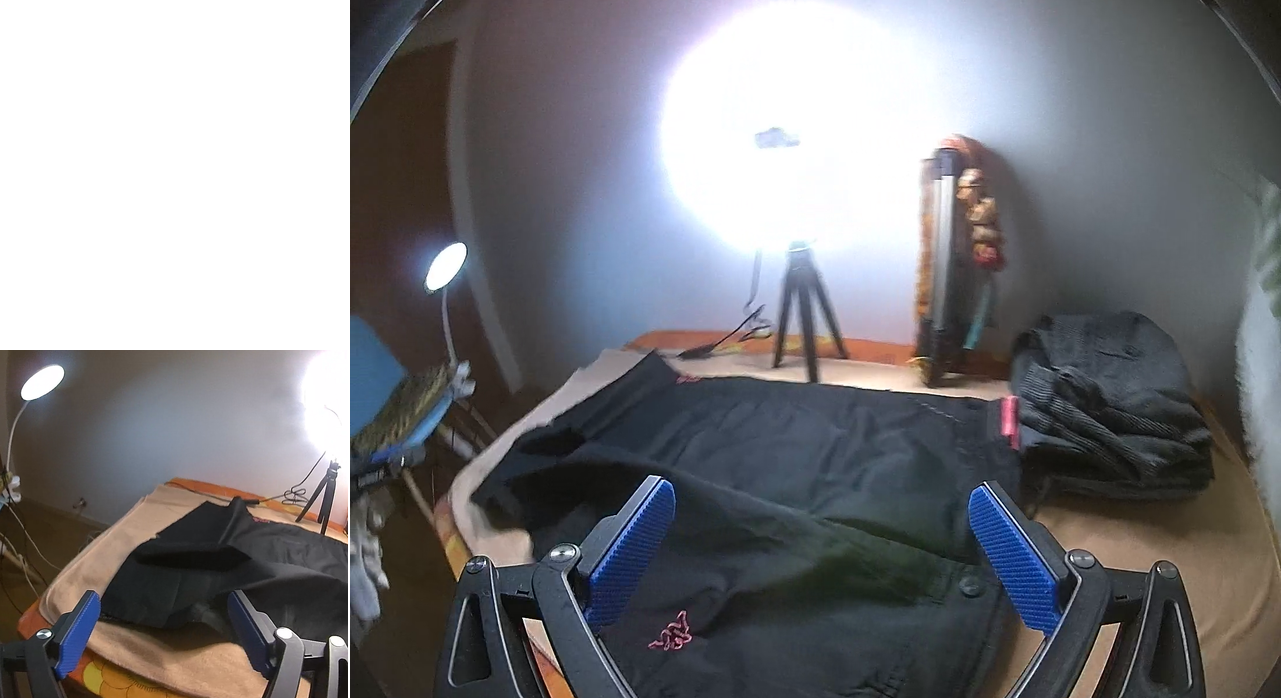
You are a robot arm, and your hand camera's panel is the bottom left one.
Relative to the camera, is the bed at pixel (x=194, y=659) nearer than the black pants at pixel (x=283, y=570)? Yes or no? yes
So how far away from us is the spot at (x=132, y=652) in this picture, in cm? 19.0 cm
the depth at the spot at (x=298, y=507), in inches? 21.2 in
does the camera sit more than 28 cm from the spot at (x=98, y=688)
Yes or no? no
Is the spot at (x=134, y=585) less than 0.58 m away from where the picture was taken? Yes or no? yes
